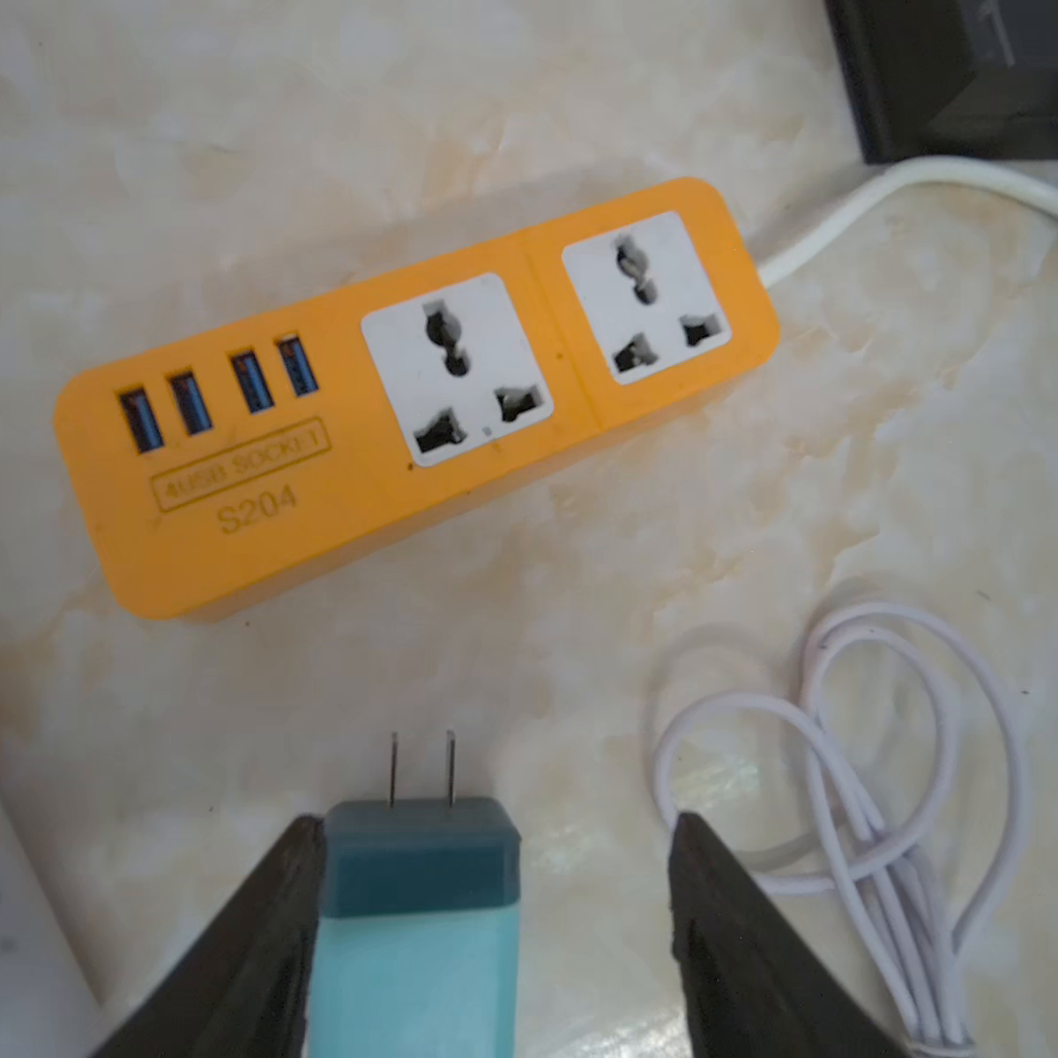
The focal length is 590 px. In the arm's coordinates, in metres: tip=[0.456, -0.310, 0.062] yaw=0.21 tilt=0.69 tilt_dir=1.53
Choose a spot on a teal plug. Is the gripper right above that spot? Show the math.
Teal plug: pixel (419, 905)
Where the gripper would land: (469, 795)
Error right in the picture: about -0.012 m
Error up in the picture: about -0.014 m
Picture right, in the arm's axes = (cos(yaw), sin(yaw)) = (cos(0.21), sin(0.21)) = (0.978, 0.208)
Picture up, in the arm's axes = (-sin(yaw), cos(yaw)) = (-0.208, 0.978)
Move = error right * picture right + error up * picture up = -0.012 * (0.978, 0.208) + (-0.014) * (-0.208, 0.978) = (-0.009, -0.016) m
Goal = tip + move = (0.456, -0.310) + (-0.009, -0.016) = (0.447, -0.326) m
Distance to move = sqrt((-0.009)^2 + (-0.016)^2) = 0.018 m
Lined up (within 0.02 m)? 0.018 < 0.02, so yes
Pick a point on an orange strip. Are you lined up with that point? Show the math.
Orange strip: pixel (397, 394)
Where the gripper would land: (469, 795)
Error right in the picture: about -0.019 m
Error up in the picture: about 0.078 m
Picture right, in the arm's axes = (cos(yaw), sin(yaw)) = (cos(0.21), sin(0.21)) = (0.978, 0.208)
Picture up, in the arm's axes = (-sin(yaw), cos(yaw)) = (-0.208, 0.978)
Move = error right * picture right + error up * picture up = -0.019 * (0.978, 0.208) + 0.078 * (-0.208, 0.978) = (-0.035, 0.072) m
Goal = tip + move = (0.456, -0.310) + (-0.035, 0.072) = (0.421, -0.238) m
Distance to move = sqrt((-0.035)^2 + 0.072^2) = 0.080 m
Lined up (within 0.02 m)? 0.080 >= 0.02, so no
